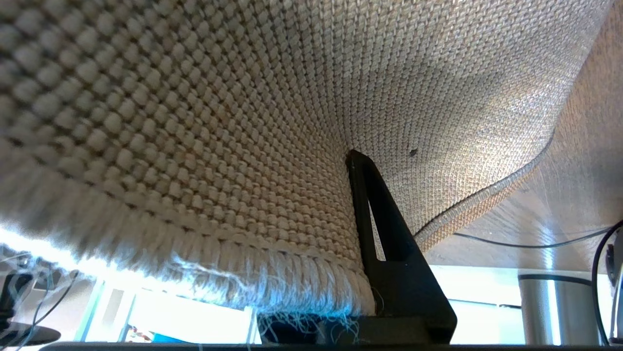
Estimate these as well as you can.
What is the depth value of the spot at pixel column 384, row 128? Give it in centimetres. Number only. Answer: 10.6
